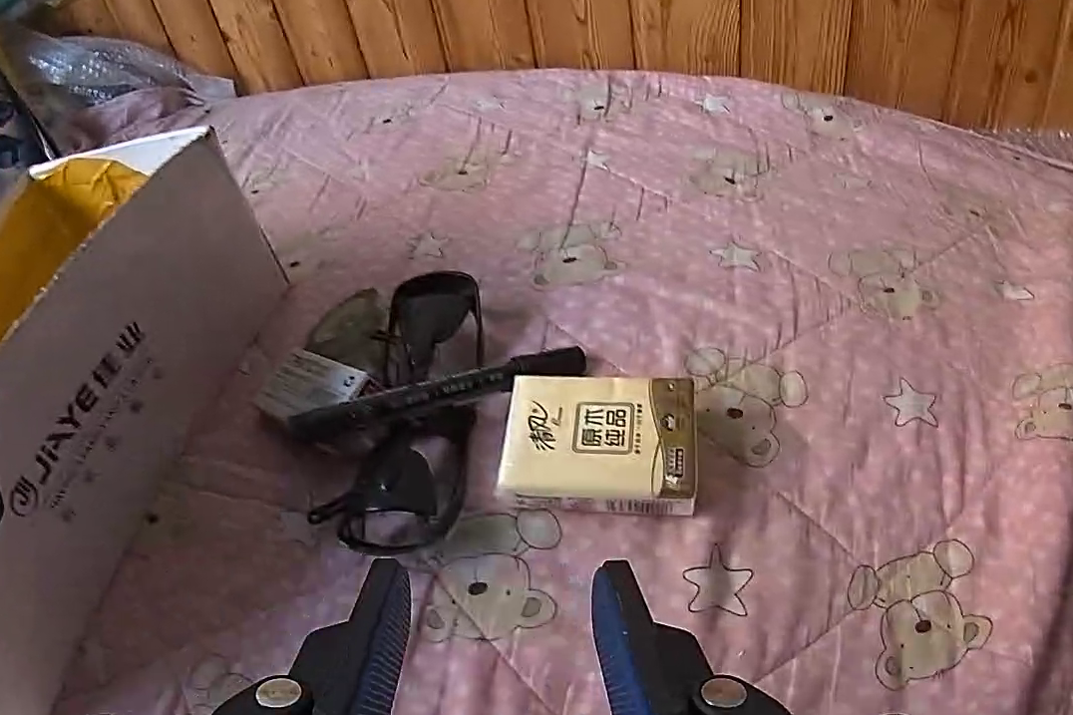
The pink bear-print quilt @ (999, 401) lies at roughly 22.8 centimeters from the camera.
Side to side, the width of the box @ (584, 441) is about 7.4 centimeters.
